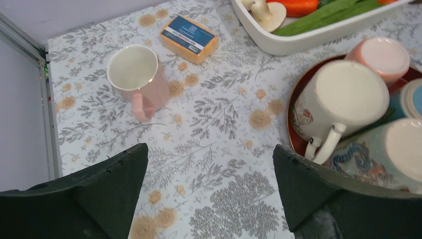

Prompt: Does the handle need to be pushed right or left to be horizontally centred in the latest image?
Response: Right

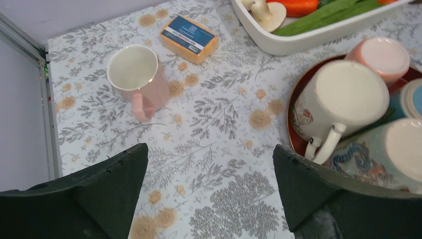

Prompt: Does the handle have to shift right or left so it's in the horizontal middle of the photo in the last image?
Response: Right

